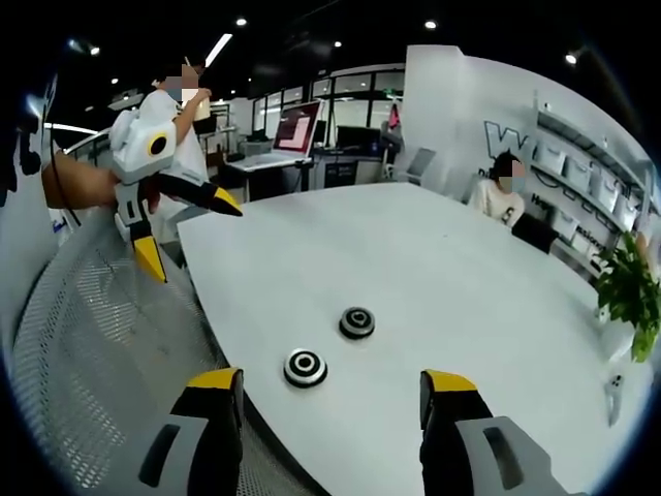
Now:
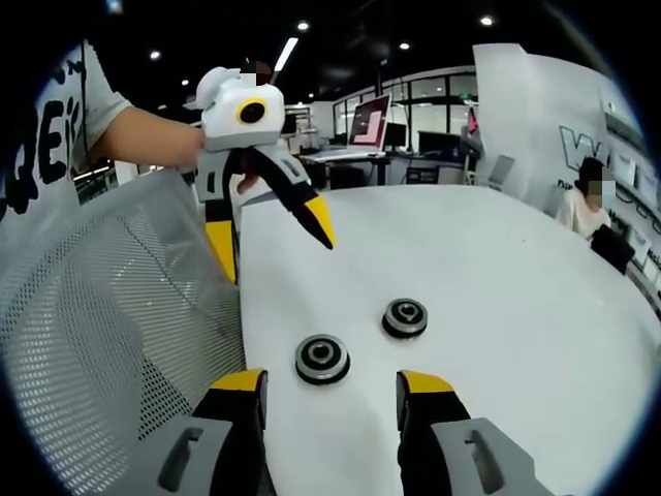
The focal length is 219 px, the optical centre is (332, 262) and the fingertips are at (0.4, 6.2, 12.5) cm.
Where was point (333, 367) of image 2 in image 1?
[316, 373]
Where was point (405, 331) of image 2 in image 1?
[359, 333]
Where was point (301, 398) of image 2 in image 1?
[293, 400]
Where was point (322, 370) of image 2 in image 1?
[308, 376]
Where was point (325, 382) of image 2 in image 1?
[311, 385]
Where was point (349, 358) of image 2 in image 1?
[326, 364]
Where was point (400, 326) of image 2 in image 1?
[355, 330]
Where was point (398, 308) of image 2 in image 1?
[351, 316]
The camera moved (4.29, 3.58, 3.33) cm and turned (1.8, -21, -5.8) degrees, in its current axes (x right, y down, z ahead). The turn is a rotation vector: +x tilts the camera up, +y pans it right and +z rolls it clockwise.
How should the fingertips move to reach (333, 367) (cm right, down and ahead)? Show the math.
Match in image 1: (316, 373)
Lens distortion: small
Corrected for the turn = (316, 373) rotated by (-1.8, 21, 5.8) degrees = (386, 388)
Disparity in x = 386 - 333 = 53 px
Pixels from centre = 386 - 332 = 54 px
Depth = (focal length · move right - pixels from centre · move ahead) / disparity = (219 · 4.29 - 54 · 3.33) / 53 = (939.51 - 179.82) / 53 = 759.69 / 53 = 14.3 cm
Right of the camera ≈ 0.1 cm
Down from the camera ≈ 7.4 cm
From the fingertips = (right, down, depth) - fingertips = (0.1, 7.4, 14.3) - (0.4, 6.2, 12.5) = (-0.3, 1.2, 1.8) cm
Between the fingers? no
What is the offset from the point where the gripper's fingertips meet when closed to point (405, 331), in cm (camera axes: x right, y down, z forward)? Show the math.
Match in image 1: (359, 333)
Lens distortion: too large to triangulate
Depth by eye ≈ 17.9 cm
Right of the camera ≈ 6.4 cm
Down from the camera ≈ 6.0 cm
From the fingertips = (right, down, depth) - fingertips = (6.4, 6.0, 17.9) - (0.4, 6.2, 12.5) = (6.0, -0.2, 5.4) cm
Between the fingers? no
